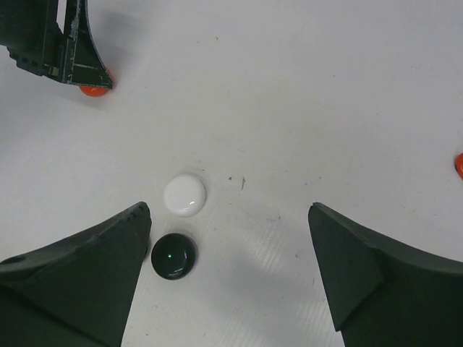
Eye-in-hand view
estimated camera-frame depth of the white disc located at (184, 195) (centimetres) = 32
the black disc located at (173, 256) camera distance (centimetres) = 29
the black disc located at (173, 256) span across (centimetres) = 5
